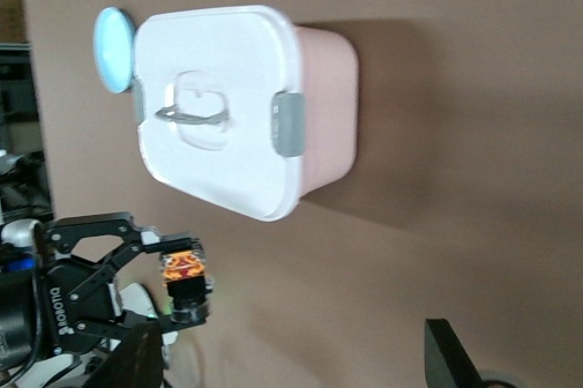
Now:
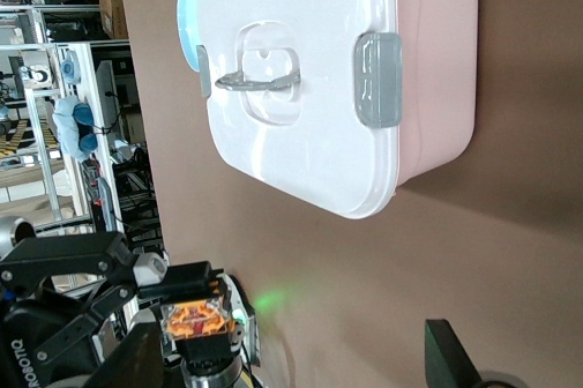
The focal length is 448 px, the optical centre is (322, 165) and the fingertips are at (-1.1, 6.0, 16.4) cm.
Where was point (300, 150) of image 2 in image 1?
[227, 170]
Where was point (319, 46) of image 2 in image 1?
[244, 95]
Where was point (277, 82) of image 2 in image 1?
[212, 118]
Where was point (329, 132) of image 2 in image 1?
[251, 157]
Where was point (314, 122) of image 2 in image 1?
[239, 150]
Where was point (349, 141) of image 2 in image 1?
[266, 165]
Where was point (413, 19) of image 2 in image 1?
[313, 82]
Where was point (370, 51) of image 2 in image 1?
[282, 104]
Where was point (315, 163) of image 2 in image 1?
[239, 179]
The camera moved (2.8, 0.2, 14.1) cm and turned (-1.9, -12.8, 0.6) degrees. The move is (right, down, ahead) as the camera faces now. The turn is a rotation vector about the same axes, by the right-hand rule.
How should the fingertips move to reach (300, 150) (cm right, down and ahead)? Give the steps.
Same point in image 1: (227, 170)
Lens distortion: small
Corrected for the turn = (227, 170) rotated by (1.9, 12.8, -0.6) degrees = (328, 156)
Shift in x = 328 - 300 = 28 px
Pixels from centre = 328 - 322 = 6 px
Depth = (focal length × move right - pixels from centre × move ahead) / shift = (448 × 2.8 - 6 × 14.1) / 28 = (1254.4 - 84.6) / 28 = 1169.8 / 28 = 41.8 cm
Right of the camera = (x - centre x) × depth / focal length = (300 - 322) × 41.8 / 448 = -2.1 cm
Down from the camera = (y - centre y) × depth / focal length = (150 - 165) × 41.8 / 448 = -1.4 cm
Offset = (right, down, depth) - fingertips = (-2.1, -1.4, 41.8) - (-1.1, 6.0, 16.4) = (-1.0, -7.4, 25.4) cm
Would closing now pinch that exact spot? no
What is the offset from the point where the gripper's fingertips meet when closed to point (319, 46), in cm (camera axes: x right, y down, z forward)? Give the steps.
Same point in image 1: (244, 95)
Lens distortion: small
Corrected for the turn = (244, 95) rotated by (1.9, 12.8, -0.6) degrees = (344, 81)
Shift in y = 81 - 46 = 35 px
Pixels from centre = 81 - 165 = -84 px
Depth = (focal length × move down - pixels from centre × move ahead) / shift = (448 × 0.2 - (-84) × 14.1) / 35 = (89.6 - (-1184.4)) / 35 = 1274 / 35 = 36.4 cm
Right of the camera = (x - centre x) × depth / focal length = (319 - 322) × 36.4 / 448 = -0.2 cm
Down from the camera = (y - centre y) × depth / focal length = (46 - 165) × 36.4 / 448 = -9.7 cm
Offset = (right, down, depth) - fingertips = (-0.2, -9.7, 36.4) - (-1.1, 6.0, 16.4) = (0.9, -15.7, 20.0) cm
Would closing now pinch that exact spot? no
